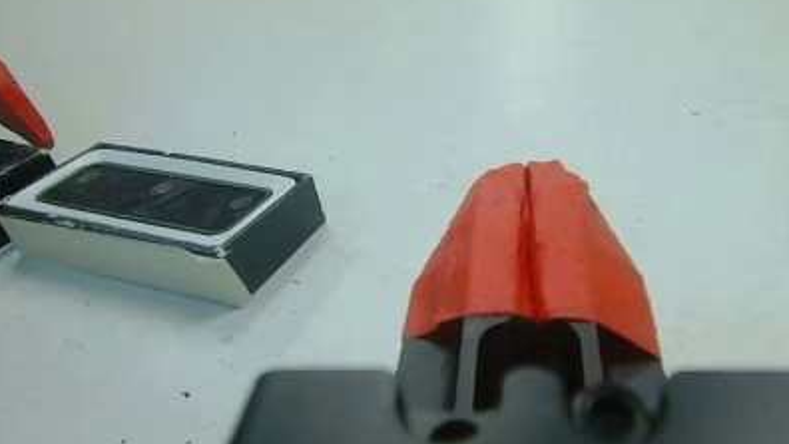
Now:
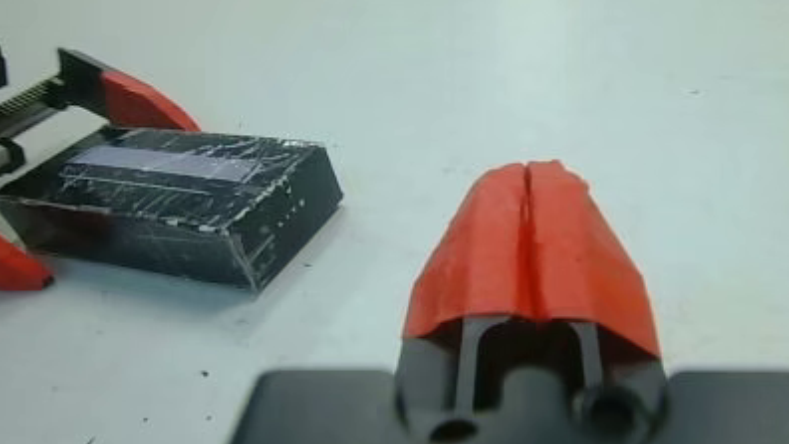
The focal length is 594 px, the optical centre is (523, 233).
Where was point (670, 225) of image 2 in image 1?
[667, 249]
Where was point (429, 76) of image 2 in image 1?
[427, 88]
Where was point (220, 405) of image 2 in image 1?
[199, 426]
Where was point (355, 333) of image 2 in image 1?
[342, 353]
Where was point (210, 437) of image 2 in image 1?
out of view
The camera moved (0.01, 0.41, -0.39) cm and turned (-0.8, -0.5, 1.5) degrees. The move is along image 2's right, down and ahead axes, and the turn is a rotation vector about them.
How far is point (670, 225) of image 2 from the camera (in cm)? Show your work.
In image 1: (667, 249)
Lens distortion: small
With the camera's turn undone = (667, 249) rotated by (0.8, 0.5, -1.5) degrees = (673, 237)
Parallax in y = 237 - 225 = 12 px
Pixels from centre = 237 - 233 = 4 px
Depth = (focal length * move down - pixels from centre * move ahead) / parallax = (594 * 0.41 - 4 * (-0.39)) / 12 = (243.54 - (-1.56)) / 12 = 245.1 / 12 = 20.4 cm
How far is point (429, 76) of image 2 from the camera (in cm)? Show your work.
In image 1: (427, 88)
Lens distortion: small
With the camera's turn undone = (427, 88) rotated by (0.8, 0.5, -1.5) degrees = (428, 82)
Parallax in y = 82 - 76 = 6 px, too small to triangulate
Estimated depth ≈ 31.5 cm
